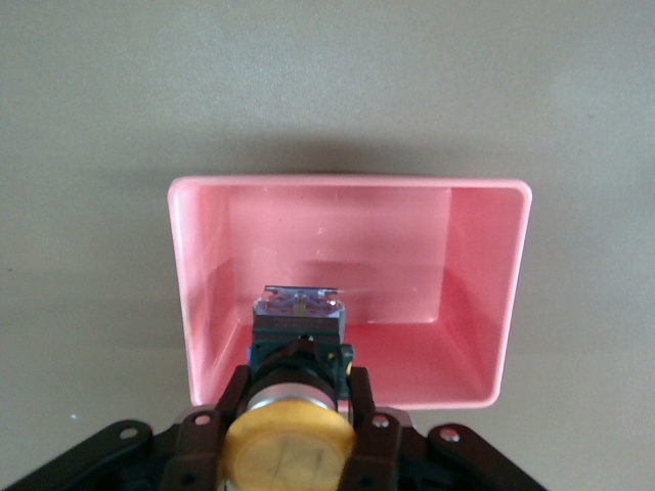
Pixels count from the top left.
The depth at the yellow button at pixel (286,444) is 4 in.
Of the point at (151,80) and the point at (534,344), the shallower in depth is the point at (151,80).
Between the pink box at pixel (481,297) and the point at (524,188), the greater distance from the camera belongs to the pink box at pixel (481,297).
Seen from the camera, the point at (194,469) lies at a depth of 4 in.
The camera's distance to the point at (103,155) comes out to 8 in.
